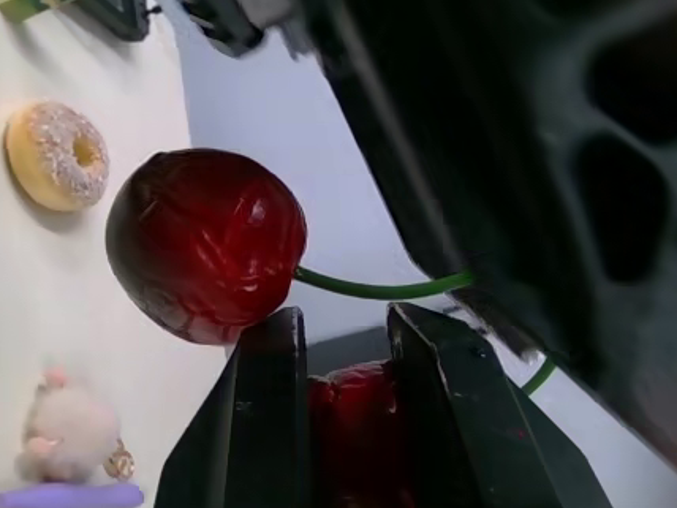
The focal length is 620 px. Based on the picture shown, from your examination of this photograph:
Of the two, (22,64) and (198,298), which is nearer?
(198,298)

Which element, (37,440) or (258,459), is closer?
(258,459)

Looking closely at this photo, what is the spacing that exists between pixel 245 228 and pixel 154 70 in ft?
2.13

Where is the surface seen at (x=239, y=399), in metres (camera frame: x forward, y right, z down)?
(0.071, -0.012, 0.017)

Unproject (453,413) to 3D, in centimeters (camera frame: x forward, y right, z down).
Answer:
(6.5, 1.2, 1.7)

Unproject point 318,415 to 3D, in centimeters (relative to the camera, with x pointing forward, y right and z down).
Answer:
(8.2, -0.3, 2.2)

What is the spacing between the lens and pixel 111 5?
0.55 meters

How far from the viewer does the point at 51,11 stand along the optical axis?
19.09 inches

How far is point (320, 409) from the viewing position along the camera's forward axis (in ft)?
0.27

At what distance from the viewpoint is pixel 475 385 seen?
70 mm

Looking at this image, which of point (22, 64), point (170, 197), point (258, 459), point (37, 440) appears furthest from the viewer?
point (22, 64)

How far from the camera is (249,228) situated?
85 mm

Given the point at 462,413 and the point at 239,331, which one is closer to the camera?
the point at 462,413

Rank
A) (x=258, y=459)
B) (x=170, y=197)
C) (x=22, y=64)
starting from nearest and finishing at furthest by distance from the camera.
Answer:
(x=258, y=459) → (x=170, y=197) → (x=22, y=64)

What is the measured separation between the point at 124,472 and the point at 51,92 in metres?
0.28

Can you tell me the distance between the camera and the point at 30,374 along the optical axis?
13.27 inches

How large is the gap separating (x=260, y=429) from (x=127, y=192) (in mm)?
39

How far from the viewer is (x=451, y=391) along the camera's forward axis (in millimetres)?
68

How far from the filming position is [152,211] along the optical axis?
82mm

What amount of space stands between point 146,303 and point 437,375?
0.141 feet

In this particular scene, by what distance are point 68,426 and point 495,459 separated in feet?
1.05

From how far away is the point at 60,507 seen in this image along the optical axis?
314mm

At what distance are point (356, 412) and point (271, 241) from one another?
0.03 meters
